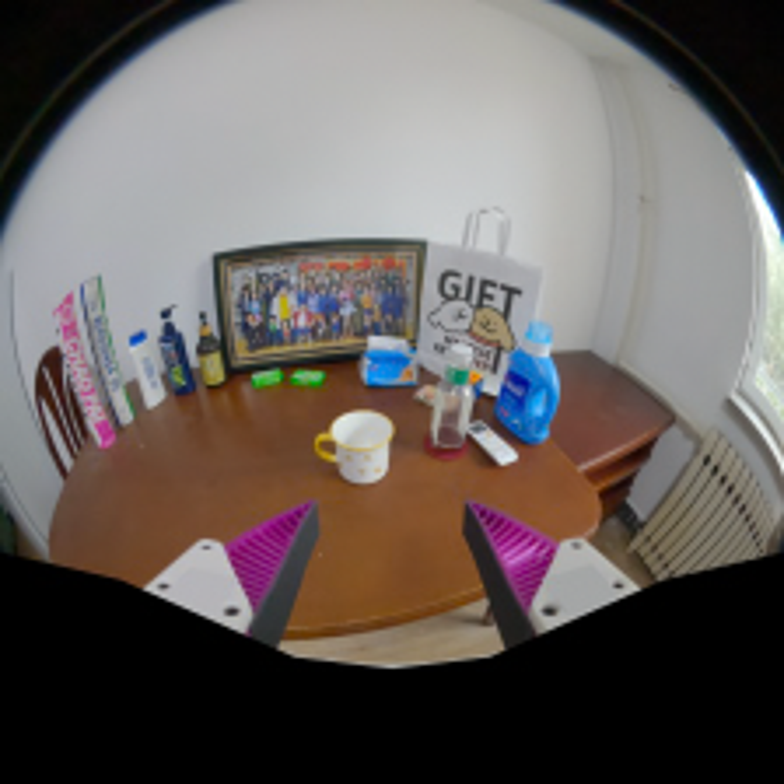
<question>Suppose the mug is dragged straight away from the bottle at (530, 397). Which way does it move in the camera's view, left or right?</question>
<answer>left</answer>
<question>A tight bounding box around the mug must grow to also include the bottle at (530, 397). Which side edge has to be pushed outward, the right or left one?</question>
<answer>right</answer>
